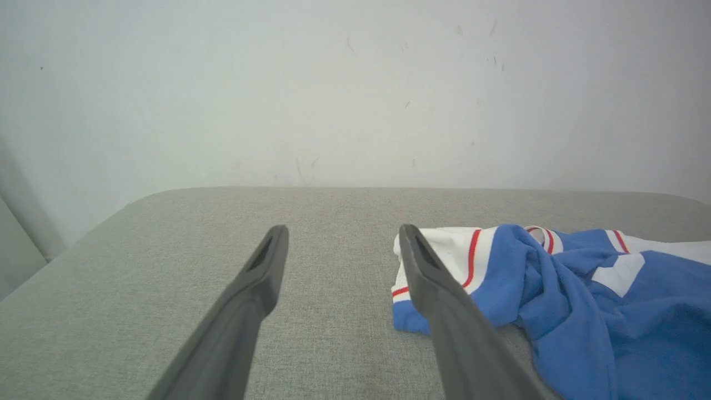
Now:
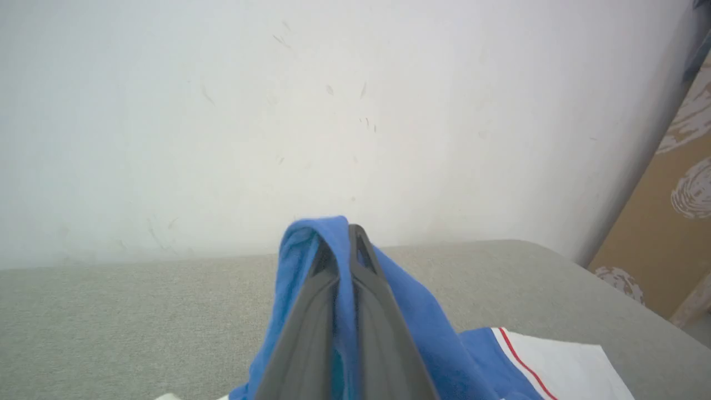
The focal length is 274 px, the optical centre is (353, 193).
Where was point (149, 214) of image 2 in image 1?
[298, 152]
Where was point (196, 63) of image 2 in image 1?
[343, 16]
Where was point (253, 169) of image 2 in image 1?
[382, 113]
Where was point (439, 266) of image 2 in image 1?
[574, 198]
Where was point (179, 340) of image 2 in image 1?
[351, 222]
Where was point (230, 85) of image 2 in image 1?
[369, 34]
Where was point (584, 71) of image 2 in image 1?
out of view
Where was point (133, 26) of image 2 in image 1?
out of view
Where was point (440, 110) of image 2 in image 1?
[576, 45]
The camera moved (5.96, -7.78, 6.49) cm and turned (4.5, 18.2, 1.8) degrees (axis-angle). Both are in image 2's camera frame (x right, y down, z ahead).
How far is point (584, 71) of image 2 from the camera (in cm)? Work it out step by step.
In image 1: out of view, so can't triangulate
Depth: about 61.1 cm
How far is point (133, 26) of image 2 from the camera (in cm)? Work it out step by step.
In image 1: out of view, so can't triangulate
Depth: about 37.1 cm
